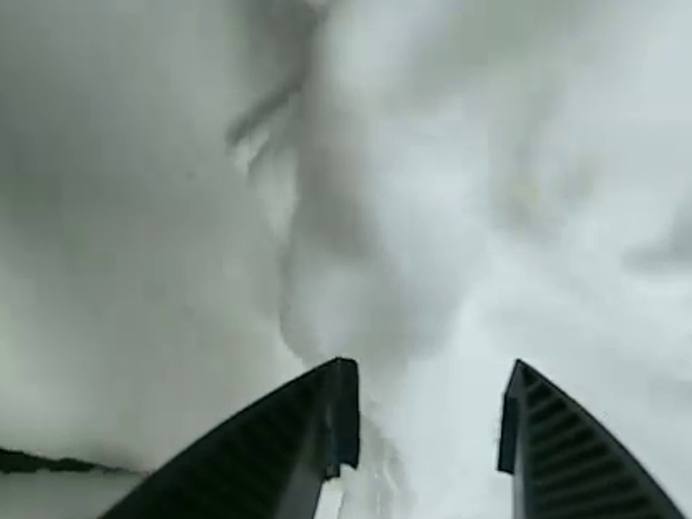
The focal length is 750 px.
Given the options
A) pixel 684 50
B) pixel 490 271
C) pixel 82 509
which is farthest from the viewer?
pixel 82 509

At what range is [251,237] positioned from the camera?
158 mm

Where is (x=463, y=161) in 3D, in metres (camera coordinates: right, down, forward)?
(0.023, -0.019, 0.143)

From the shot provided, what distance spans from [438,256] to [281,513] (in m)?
0.071

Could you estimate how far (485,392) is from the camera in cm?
17.2

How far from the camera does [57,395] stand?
7.57 inches

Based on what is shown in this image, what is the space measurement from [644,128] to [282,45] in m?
0.067

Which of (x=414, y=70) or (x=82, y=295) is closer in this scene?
(x=414, y=70)

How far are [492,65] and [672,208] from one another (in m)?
0.045

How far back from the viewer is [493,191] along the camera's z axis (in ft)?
0.476

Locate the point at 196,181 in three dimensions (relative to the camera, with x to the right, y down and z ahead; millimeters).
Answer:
(-30, -16, 153)

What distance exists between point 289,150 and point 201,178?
0.020 m

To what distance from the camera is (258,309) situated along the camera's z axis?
0.168 meters

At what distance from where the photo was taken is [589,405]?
0.551 ft

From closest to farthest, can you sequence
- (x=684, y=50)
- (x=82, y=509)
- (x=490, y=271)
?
1. (x=684, y=50)
2. (x=490, y=271)
3. (x=82, y=509)

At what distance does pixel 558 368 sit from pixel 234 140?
0.281 feet

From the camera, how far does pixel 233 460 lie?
10.5cm

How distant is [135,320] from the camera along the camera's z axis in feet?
0.575

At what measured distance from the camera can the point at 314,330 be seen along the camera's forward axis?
169 mm

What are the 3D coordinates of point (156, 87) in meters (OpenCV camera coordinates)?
(-0.035, -0.032, 0.144)

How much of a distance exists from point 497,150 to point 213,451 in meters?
0.076

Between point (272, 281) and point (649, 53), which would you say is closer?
point (649, 53)

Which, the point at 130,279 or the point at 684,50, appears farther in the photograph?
the point at 130,279
